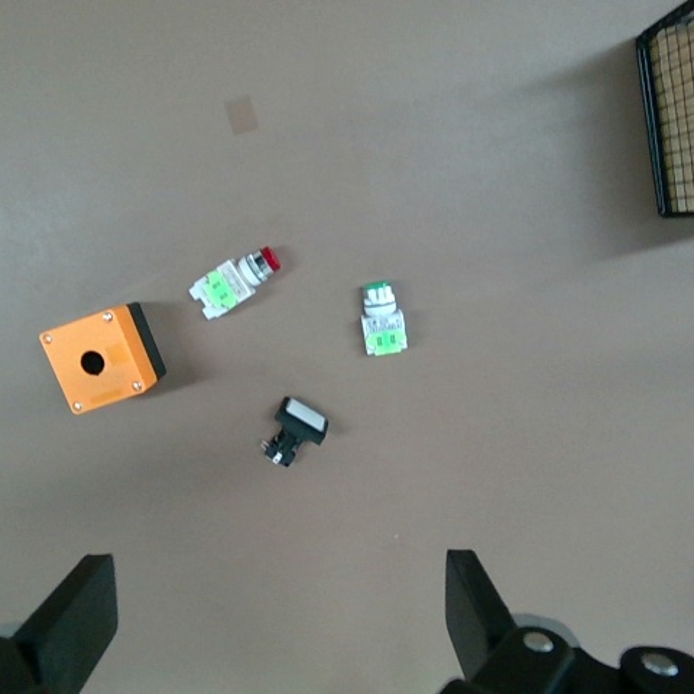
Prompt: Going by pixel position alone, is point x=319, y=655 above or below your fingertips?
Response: In the camera image, point x=319, y=655 is below the fingertips.

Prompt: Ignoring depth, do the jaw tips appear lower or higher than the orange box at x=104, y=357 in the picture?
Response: The jaw tips are lower in the picture.

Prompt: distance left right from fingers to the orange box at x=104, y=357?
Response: 0.176 m to the left to line up with the orange box at x=104, y=357.

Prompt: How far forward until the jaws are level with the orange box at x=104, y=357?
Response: 0.323 m forward.

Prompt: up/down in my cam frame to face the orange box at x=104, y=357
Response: Up, in the camera frame.

